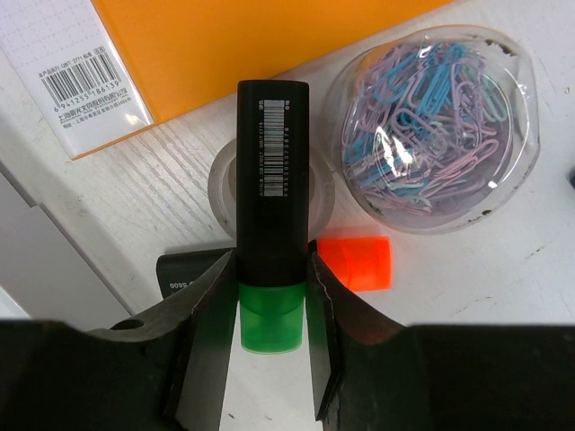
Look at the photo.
<question>The green highlighter at (272, 197) — how long is it (metres)? No need to be exact. Just the number.</question>
<answer>0.10</answer>
